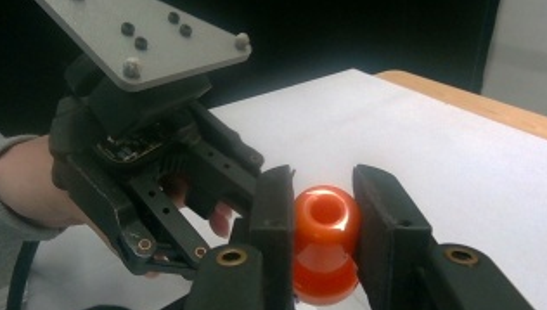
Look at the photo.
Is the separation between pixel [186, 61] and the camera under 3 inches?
No.
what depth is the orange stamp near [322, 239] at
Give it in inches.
3.4
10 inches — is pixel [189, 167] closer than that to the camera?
Yes.
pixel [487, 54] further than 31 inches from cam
Yes.
